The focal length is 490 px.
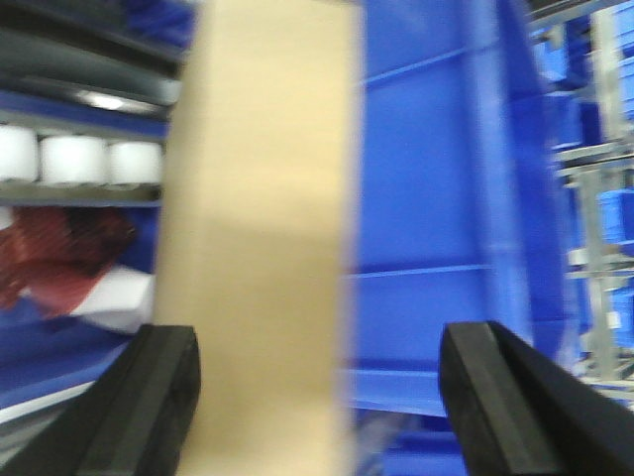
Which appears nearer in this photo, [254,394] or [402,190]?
[254,394]

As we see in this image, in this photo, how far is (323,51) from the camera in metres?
0.166

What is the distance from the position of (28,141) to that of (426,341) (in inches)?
10.45

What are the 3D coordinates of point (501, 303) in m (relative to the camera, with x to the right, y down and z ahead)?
(0.106, 0.048, 0.284)

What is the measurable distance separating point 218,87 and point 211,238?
0.052 metres

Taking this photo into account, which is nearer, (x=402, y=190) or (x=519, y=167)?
(x=402, y=190)

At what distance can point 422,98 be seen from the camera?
30.4cm

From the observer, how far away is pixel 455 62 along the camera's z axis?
294 mm

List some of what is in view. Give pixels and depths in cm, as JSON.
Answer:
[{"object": "cardboard box", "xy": [263, 239], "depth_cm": 15.5}, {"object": "blue crate wall", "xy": [436, 219], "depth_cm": 30.2}]

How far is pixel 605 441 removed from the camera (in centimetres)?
6.4

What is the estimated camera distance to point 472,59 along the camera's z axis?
0.291 meters

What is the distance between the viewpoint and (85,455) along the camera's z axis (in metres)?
0.069

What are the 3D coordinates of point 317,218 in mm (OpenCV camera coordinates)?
(0, -1, 157)

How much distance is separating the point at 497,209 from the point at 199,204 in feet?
0.637

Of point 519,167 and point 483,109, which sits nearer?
point 483,109

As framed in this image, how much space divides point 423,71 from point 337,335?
207mm

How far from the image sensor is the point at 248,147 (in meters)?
0.162

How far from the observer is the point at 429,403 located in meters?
0.309
